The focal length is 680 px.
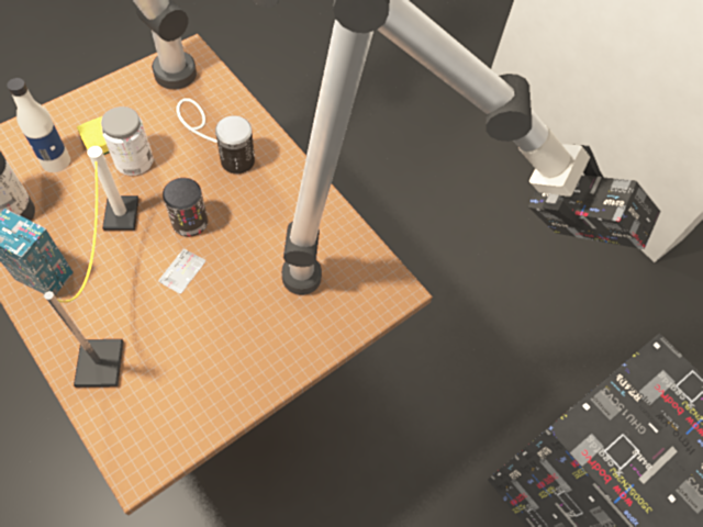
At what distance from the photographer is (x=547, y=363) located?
6.697ft

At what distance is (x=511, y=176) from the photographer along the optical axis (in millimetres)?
2373

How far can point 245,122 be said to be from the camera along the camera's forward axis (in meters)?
1.387

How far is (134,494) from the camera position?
44.54 inches

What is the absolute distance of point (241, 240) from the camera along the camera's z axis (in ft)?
4.523

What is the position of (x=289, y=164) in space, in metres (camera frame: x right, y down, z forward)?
(-0.136, -0.217, 1.479)

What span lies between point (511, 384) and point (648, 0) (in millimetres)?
1109

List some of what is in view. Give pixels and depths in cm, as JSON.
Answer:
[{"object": "can", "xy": [185, 206], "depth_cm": 128.2}, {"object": "box", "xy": [604, 211], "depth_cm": 99.2}, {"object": "jar", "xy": [126, 141], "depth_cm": 133.9}, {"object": "bottle", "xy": [38, 129], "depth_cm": 131.3}]

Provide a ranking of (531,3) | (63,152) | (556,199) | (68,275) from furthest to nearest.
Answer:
(531,3) > (63,152) > (68,275) > (556,199)

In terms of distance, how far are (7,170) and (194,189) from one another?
1.115ft

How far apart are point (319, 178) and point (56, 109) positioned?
81.9cm

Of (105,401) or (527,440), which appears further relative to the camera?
(527,440)

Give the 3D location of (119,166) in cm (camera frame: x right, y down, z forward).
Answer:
(-48.5, -20.3, 141.3)

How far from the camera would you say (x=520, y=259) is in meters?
2.212

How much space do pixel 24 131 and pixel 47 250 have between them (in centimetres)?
27.4

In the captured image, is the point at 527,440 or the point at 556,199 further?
the point at 527,440

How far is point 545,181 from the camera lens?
3.218ft

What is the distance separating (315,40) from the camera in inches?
103.60
